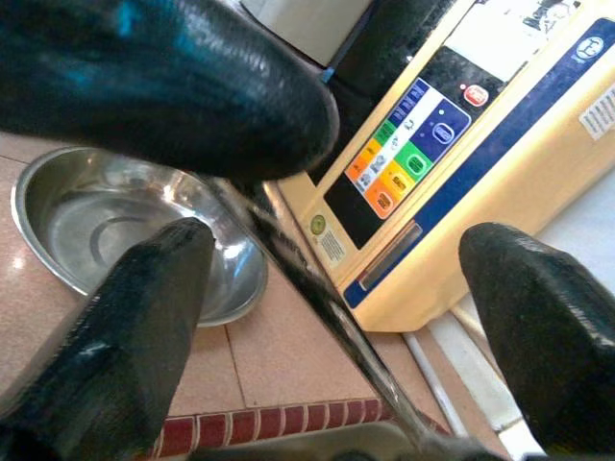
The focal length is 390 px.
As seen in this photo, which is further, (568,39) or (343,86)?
(343,86)

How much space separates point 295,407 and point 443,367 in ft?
0.69

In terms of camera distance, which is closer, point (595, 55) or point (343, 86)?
point (595, 55)

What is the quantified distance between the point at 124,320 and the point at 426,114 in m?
0.28

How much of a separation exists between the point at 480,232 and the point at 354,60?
32.8 centimetres

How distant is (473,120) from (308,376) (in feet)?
0.71

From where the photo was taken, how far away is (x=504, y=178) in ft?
0.81

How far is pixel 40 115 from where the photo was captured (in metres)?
0.05

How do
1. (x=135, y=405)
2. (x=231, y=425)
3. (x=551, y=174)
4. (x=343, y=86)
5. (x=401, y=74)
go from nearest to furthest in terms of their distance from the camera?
(x=135, y=405) → (x=231, y=425) → (x=551, y=174) → (x=401, y=74) → (x=343, y=86)

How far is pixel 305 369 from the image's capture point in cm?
27.5

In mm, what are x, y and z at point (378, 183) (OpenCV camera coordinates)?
(61, -34, 314)

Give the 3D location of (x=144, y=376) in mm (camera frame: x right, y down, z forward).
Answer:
(-26, 25, 61)

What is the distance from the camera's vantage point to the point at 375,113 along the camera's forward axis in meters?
0.33

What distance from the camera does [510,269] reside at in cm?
7.8

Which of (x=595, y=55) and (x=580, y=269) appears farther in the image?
(x=595, y=55)

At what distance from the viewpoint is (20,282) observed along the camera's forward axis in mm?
201

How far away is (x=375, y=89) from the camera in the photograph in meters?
0.34

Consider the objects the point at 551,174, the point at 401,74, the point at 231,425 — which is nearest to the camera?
the point at 231,425

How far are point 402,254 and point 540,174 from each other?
4.25 inches

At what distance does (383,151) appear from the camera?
1.039ft

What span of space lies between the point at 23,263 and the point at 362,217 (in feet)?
0.77

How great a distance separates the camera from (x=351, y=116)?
1.167 ft

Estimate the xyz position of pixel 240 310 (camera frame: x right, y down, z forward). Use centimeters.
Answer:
(-4.0, 5.4, 23.8)
